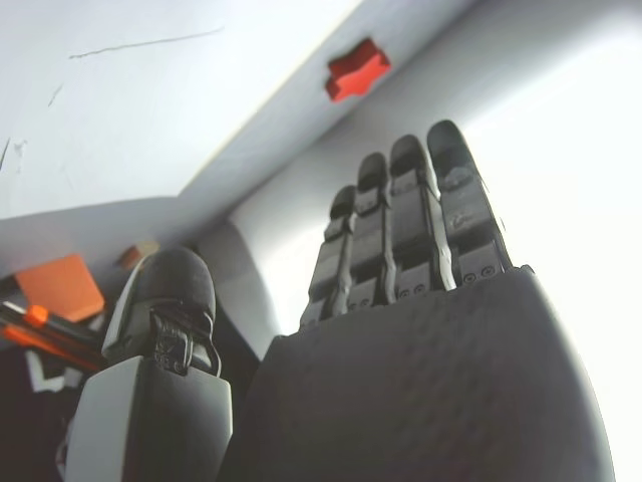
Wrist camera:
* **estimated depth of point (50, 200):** 0.226 metres.
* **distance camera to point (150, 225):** 0.389 metres.
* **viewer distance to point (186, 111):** 0.219 metres.
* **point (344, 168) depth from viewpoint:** 0.425 metres.
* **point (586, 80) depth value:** 0.311 metres.
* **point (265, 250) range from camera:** 0.514 metres.
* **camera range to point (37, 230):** 0.260 metres.
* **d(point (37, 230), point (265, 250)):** 0.283 metres.
